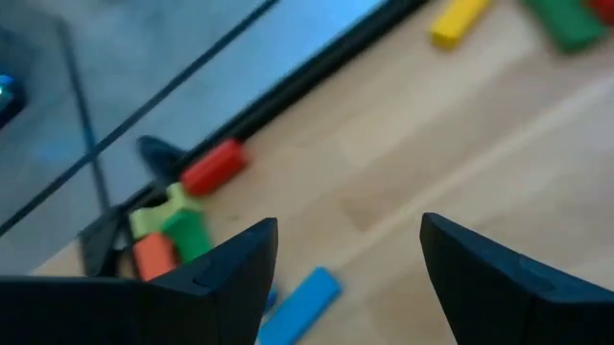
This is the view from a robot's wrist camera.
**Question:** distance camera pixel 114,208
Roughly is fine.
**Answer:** around 34 cm

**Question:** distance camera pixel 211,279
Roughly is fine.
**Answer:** around 6 cm

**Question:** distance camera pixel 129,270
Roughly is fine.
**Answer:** around 33 cm

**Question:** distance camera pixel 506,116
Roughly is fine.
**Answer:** around 25 cm

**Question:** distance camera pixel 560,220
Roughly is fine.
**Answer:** around 21 cm

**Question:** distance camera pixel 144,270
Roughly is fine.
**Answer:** around 29 cm

